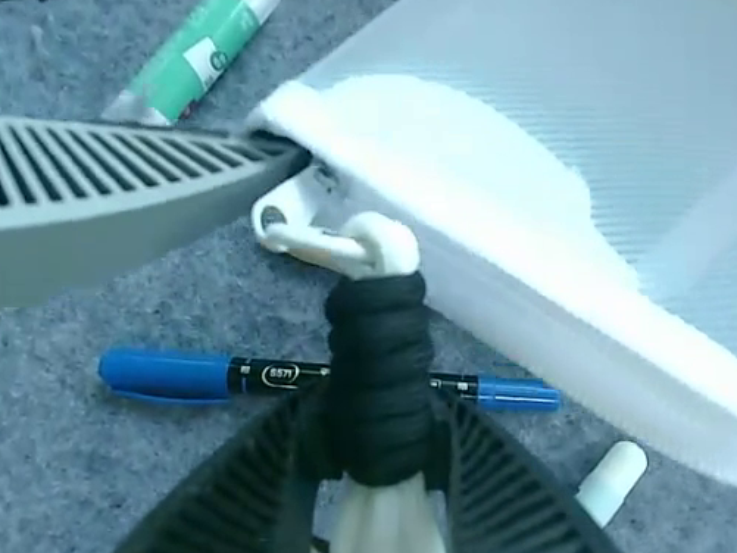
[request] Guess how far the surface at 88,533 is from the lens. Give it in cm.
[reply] Around 20.7cm
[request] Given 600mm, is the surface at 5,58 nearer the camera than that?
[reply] Yep
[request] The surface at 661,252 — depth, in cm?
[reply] Around 19.4cm
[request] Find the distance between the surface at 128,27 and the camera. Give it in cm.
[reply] Around 24.9cm
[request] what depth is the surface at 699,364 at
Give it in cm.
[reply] Around 11.0cm
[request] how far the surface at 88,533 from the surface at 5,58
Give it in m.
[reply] Around 0.168m
